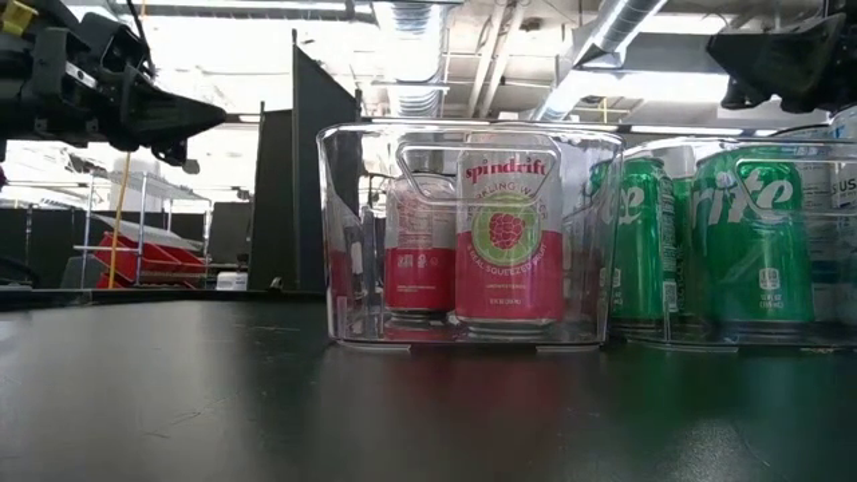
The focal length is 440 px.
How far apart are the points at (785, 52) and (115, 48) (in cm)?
56.2
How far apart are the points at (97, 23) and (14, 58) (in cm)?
8.0
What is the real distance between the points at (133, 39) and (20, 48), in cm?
8.7
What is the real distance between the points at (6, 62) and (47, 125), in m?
0.077
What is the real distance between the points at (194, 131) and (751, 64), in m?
0.476
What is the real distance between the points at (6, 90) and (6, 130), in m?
0.035
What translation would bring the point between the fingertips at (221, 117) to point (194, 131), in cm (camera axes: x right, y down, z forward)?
-2.4, 1.4, -0.1
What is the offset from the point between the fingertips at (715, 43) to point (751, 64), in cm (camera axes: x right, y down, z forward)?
2.2, 2.2, -1.0
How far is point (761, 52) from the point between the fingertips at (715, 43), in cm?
3.3
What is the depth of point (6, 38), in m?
0.378
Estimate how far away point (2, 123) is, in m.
0.377
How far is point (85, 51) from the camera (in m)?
0.343
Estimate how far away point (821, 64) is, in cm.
32.4
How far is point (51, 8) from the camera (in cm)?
40.0
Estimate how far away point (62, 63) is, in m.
0.310
